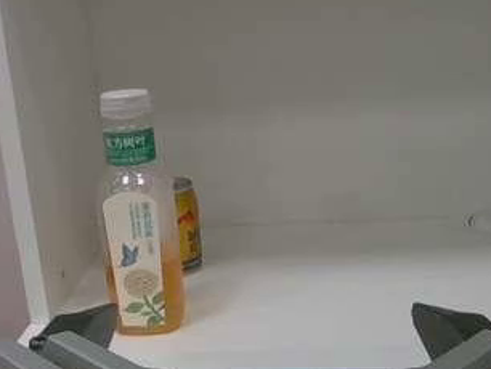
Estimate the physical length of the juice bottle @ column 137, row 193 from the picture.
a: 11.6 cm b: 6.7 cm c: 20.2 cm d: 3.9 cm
c
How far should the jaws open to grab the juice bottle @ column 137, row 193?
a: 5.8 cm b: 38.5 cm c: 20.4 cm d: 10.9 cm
a
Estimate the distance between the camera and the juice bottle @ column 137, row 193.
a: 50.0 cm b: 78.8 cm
a
